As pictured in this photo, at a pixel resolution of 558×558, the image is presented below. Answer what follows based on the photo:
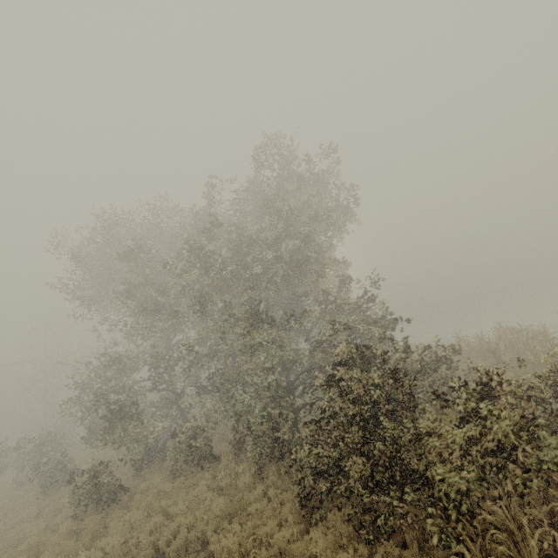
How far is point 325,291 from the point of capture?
13.9 meters

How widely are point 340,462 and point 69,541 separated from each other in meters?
11.6

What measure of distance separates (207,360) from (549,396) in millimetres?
12892

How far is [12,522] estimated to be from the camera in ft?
46.1

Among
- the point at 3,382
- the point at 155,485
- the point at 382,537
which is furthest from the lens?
the point at 3,382

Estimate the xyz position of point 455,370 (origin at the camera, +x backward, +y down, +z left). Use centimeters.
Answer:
(-1291, 426, -817)

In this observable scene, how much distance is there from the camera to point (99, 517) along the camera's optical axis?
39.7ft

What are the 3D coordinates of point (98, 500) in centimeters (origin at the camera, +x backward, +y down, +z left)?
(-1323, 1052, 854)

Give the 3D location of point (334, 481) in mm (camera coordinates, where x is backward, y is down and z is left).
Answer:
(-7637, 5549, -1515)

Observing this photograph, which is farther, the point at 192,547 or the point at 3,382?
the point at 3,382

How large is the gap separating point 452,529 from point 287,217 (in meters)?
12.0

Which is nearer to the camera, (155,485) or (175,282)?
(175,282)

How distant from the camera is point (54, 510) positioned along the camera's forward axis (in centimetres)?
1427

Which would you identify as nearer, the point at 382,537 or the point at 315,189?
the point at 382,537

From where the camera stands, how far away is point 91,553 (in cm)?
970

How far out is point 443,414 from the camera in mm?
6945

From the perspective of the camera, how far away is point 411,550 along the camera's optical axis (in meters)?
6.42

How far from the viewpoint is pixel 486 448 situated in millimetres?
5973

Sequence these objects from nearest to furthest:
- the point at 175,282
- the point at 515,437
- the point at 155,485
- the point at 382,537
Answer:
the point at 515,437 < the point at 382,537 < the point at 175,282 < the point at 155,485

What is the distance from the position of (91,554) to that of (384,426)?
1122 centimetres

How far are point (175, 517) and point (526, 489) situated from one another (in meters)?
11.8
